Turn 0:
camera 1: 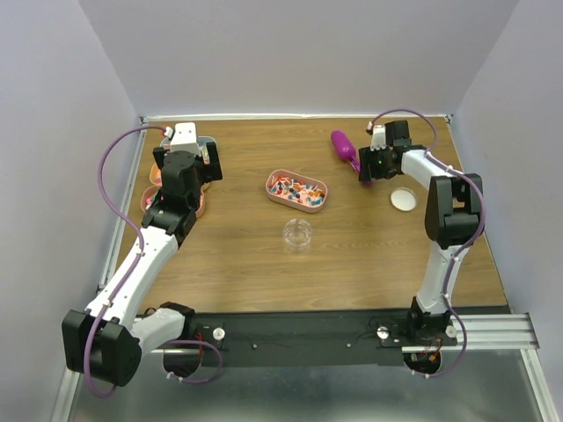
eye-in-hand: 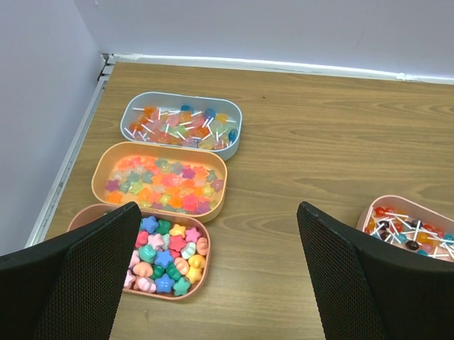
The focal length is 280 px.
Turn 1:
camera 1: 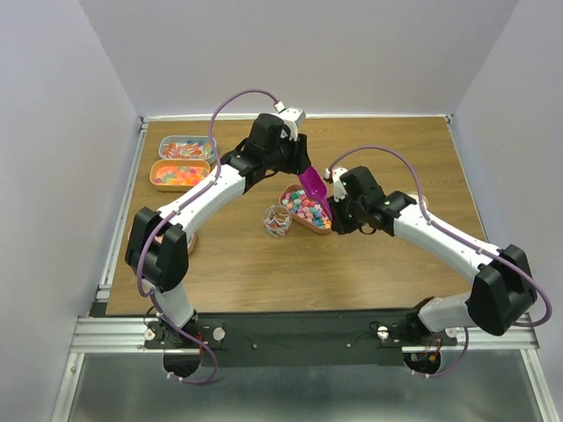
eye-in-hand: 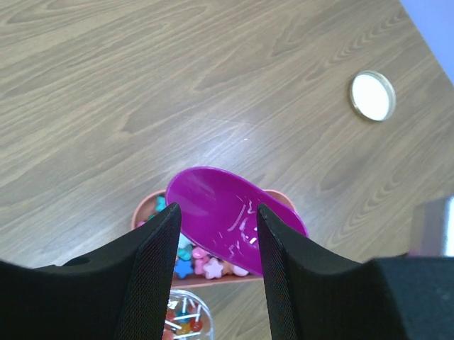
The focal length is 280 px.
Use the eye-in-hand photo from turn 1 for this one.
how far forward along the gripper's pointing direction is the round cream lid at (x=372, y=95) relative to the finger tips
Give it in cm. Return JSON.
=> {"answer_cm": 30.5}
